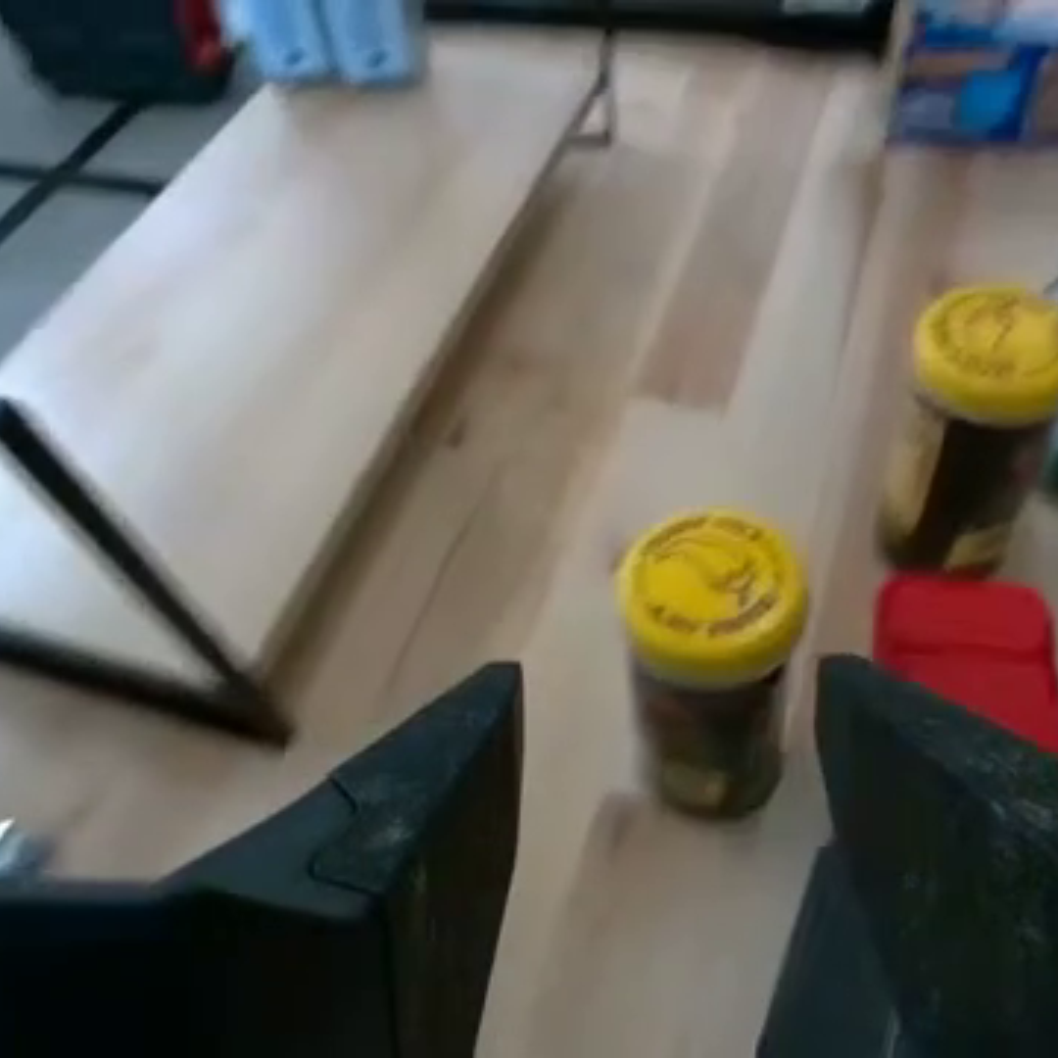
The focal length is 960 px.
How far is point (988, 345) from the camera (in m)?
0.282
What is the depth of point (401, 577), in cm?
39.0
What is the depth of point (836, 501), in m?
0.391
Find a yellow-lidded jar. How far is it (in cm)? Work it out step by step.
Position in the image: (715, 583)
Endpoints: (633, 662), (786, 662)
Apparent size = 786 - 633 = 153 px
True size ≈ 3.8 cm
Distance = focal length · true size / apparent size = 960 · 3.8 / 153 = 23.8 cm
